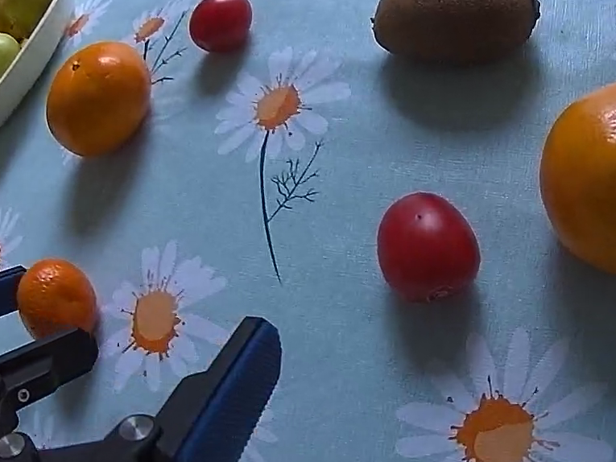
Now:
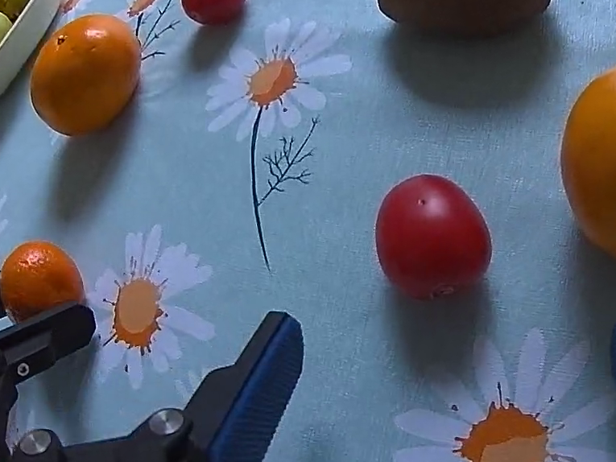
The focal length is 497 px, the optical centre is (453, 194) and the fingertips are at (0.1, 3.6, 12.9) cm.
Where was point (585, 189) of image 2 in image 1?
[561, 204]
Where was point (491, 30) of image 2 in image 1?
[478, 59]
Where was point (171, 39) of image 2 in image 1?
[178, 66]
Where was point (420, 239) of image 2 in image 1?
[417, 250]
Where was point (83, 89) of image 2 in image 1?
[98, 114]
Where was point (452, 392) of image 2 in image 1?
[448, 385]
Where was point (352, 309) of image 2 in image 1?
[356, 313]
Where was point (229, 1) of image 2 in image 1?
[234, 30]
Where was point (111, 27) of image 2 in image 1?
[122, 54]
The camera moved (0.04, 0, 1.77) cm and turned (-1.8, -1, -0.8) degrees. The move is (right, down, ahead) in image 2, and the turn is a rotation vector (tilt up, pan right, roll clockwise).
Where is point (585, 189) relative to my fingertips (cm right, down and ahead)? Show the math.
Match in image 1: (561, 204)
Lens distortion: too large to triangulate
Depth by eye ≈ 11.5 cm
Right of the camera = (x - centre x) · depth / focal length = (585 - 453) · 11.5 / 497 = 3.1 cm
Down from the camera = (y - centre y) · depth / focal length = (189 - 194) · 11.5 / 497 = -0.1 cm
Offset = (right, down, depth) - fingertips = (3.1, -0.1, 11.5) - (0.1, 3.6, 12.9) = (3.0, -3.7, -1.4) cm
Between the fingers? no
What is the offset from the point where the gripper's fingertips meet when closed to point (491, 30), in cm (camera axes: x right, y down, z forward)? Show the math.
Match in image 1: (478, 59)
Lens distortion: too large to triangulate
Depth by eye ≈ 16.4 cm
Right of the camera ≈ 1.3 cm
Down from the camera ≈ -5.7 cm
Offset = (right, down, depth) - fingertips = (1.3, -5.7, 16.4) - (0.1, 3.6, 12.9) = (1.2, -9.3, 3.5) cm
Between the fingers? no
